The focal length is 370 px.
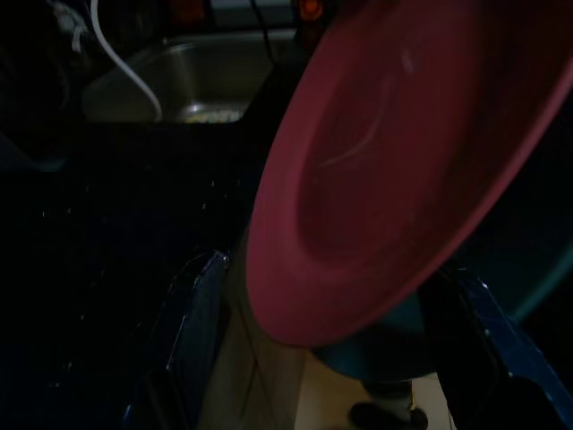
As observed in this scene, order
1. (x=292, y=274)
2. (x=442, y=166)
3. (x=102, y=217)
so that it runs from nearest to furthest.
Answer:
(x=442, y=166), (x=292, y=274), (x=102, y=217)

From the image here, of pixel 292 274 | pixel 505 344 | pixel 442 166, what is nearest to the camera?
pixel 505 344

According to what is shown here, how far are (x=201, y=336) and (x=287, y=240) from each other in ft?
0.38

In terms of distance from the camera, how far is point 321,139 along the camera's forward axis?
22.1cm

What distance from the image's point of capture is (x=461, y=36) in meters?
0.12

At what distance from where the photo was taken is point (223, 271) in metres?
0.11

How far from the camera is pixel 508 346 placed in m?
0.06

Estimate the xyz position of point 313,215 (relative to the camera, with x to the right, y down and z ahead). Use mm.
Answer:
(12, 2, 190)

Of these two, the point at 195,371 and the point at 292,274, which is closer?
the point at 195,371

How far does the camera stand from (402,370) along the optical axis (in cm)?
11.5

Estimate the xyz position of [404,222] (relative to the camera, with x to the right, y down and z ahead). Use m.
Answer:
(0.035, 0.003, 0.112)

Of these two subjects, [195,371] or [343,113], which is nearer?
[195,371]

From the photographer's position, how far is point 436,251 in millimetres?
83

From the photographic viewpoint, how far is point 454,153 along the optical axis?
104 mm

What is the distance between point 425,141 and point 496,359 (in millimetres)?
75

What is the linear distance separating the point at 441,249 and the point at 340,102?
0.507 feet

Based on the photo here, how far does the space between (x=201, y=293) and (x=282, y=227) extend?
119 millimetres

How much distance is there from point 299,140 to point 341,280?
0.427 feet

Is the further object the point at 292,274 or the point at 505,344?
the point at 292,274

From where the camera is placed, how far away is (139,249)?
1.004 feet

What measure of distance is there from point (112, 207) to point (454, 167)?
341mm

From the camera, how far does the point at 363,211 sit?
0.467 ft

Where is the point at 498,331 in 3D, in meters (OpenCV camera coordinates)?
(0.039, 0.022, 0.067)
